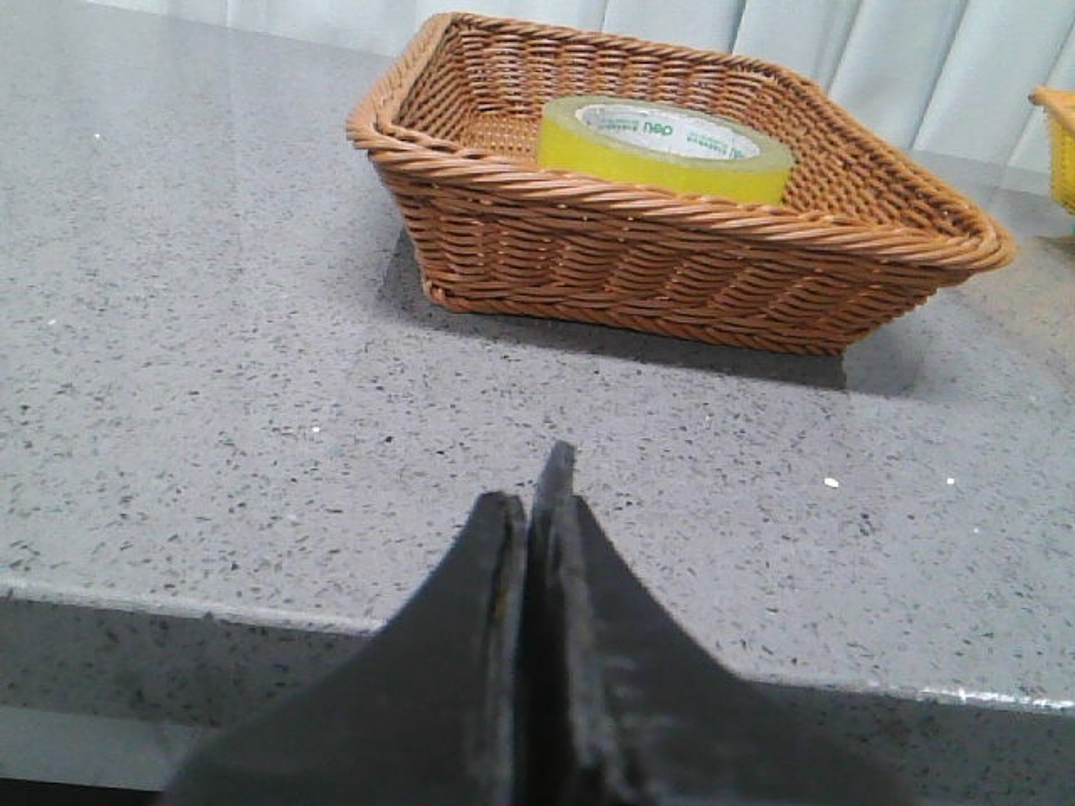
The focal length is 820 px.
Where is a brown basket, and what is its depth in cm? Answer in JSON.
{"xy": [867, 234], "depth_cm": 27.0}
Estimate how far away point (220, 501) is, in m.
0.206
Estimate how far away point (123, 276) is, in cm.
29.8
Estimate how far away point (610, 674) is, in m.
0.070
